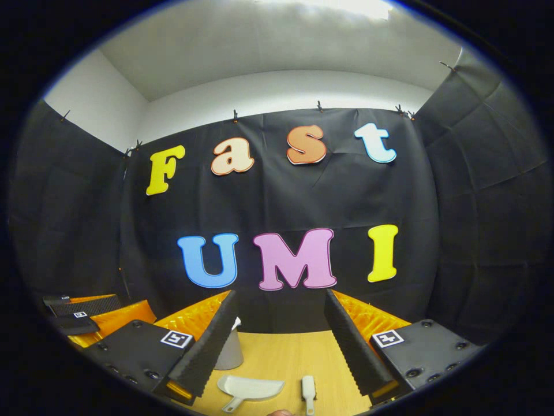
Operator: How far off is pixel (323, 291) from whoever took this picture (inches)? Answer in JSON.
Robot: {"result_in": 29.4}
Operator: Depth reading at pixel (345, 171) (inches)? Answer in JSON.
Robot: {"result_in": 31.7}
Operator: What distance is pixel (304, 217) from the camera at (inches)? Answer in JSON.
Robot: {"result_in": 31.1}
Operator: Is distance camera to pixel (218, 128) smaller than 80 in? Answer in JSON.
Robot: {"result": true}
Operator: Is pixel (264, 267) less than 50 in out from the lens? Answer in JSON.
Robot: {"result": true}
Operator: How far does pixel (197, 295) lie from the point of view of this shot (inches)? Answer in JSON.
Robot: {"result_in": 29.1}
